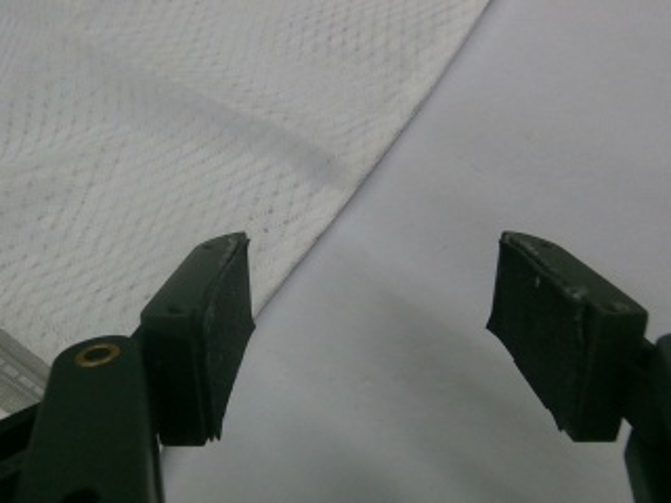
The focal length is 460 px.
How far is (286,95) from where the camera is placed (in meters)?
0.182

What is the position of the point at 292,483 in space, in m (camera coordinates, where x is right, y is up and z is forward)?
(-0.011, -0.061, 0.119)

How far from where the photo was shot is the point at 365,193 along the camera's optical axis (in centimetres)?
15.7

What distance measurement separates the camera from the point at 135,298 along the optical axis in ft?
0.483

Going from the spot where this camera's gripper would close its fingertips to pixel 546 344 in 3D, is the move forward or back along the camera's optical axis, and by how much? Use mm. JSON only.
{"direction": "back", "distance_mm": 35}

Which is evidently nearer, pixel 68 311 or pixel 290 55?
pixel 68 311

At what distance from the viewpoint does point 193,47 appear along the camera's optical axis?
202mm

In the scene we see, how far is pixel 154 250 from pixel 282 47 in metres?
0.104

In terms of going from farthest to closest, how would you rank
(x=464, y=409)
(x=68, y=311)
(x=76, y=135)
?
(x=76, y=135) → (x=68, y=311) → (x=464, y=409)

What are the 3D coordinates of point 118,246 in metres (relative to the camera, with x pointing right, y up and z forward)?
(-0.074, 0.002, 0.158)

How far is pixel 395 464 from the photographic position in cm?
11.8

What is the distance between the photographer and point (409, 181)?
0.157 meters

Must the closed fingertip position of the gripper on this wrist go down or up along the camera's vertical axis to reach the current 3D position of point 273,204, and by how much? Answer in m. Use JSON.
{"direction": "up", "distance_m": 0.023}

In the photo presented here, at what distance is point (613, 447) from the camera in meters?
0.113

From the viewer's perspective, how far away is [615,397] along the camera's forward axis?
0.068 metres

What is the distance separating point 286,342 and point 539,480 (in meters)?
0.077

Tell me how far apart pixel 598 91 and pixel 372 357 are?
129mm

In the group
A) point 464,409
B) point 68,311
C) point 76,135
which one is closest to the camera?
point 464,409

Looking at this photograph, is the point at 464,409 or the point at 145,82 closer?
the point at 464,409

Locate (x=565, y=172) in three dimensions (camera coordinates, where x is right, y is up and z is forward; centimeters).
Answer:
(7.8, 2.7, 15.1)

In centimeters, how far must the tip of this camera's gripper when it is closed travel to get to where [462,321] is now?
3.6

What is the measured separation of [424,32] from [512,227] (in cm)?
9.6

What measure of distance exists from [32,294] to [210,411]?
0.115 m

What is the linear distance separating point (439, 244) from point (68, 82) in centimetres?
17.5

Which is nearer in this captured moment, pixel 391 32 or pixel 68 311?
pixel 68 311

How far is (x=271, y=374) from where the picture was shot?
13.3cm

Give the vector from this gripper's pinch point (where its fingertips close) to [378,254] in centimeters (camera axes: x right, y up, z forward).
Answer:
(0.2, 0.5, 3.5)
